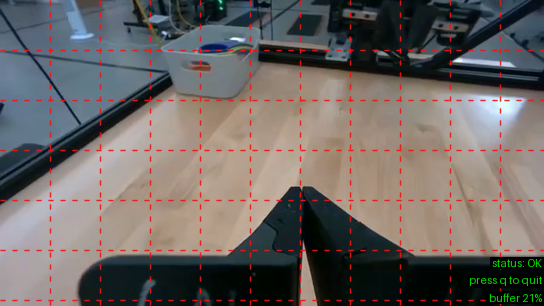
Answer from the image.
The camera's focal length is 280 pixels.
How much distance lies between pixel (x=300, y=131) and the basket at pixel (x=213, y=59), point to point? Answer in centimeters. Approximately 19.0 centimeters
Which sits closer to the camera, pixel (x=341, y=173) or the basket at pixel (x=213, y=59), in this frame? Pixel (x=341, y=173)
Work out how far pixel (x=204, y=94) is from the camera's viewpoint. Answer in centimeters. Approximately 50.1 centimeters
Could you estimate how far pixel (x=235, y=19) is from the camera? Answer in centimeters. Approximately 431.6 centimeters
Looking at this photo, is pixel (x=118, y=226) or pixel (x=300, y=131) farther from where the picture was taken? Pixel (x=300, y=131)
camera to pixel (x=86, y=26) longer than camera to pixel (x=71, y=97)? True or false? True
